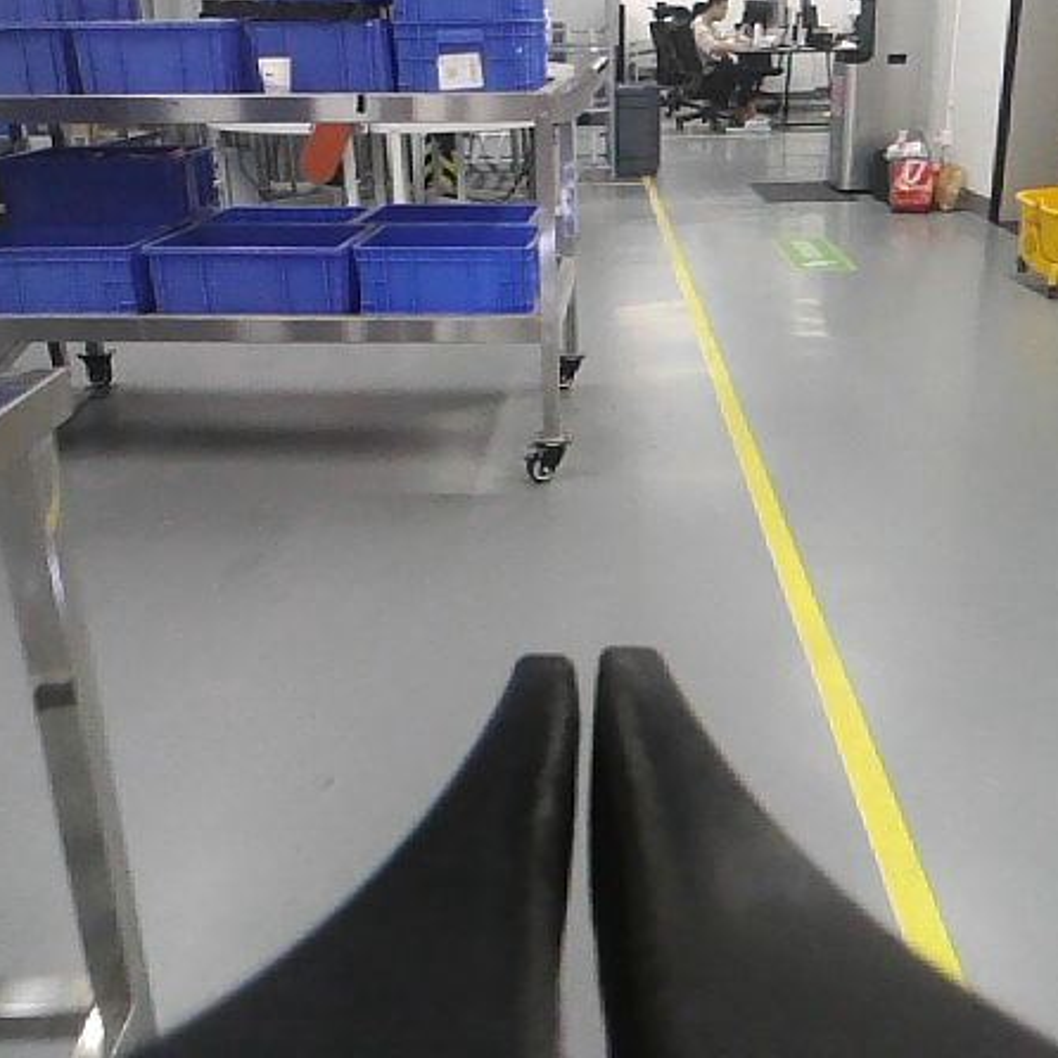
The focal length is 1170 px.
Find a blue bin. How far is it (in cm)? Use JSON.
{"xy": [421, 269], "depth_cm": 262.8}
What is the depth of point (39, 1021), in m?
1.26
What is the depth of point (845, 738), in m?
1.75
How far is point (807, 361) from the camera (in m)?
3.58
